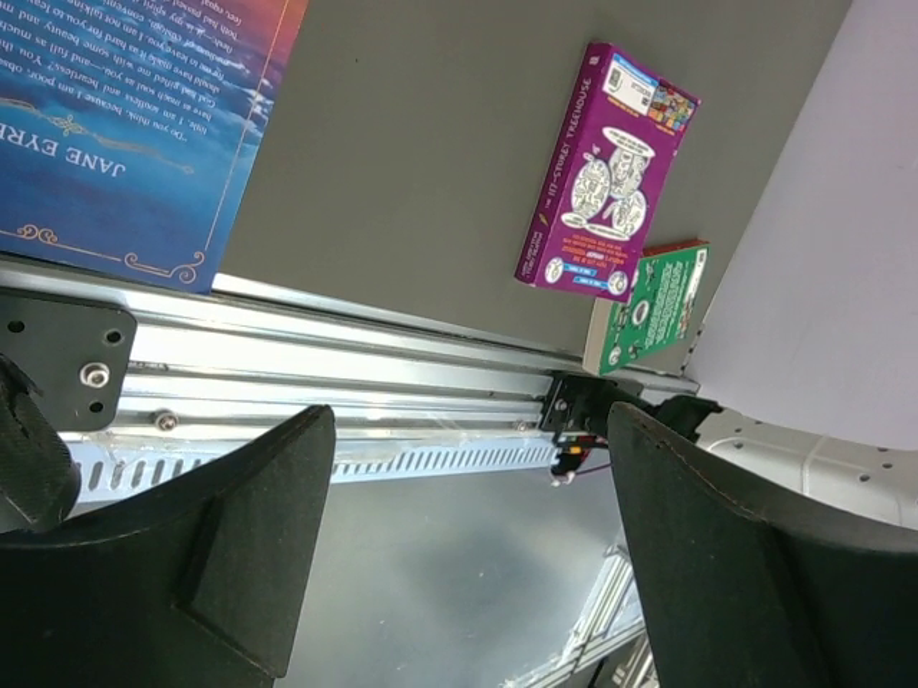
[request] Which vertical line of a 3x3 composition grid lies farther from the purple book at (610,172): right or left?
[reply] left
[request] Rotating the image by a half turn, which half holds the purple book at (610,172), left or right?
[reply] left
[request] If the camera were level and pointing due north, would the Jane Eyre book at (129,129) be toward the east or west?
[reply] west
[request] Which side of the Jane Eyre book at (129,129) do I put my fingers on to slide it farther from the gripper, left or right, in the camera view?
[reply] right
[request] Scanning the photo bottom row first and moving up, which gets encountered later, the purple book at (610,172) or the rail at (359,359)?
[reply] the purple book
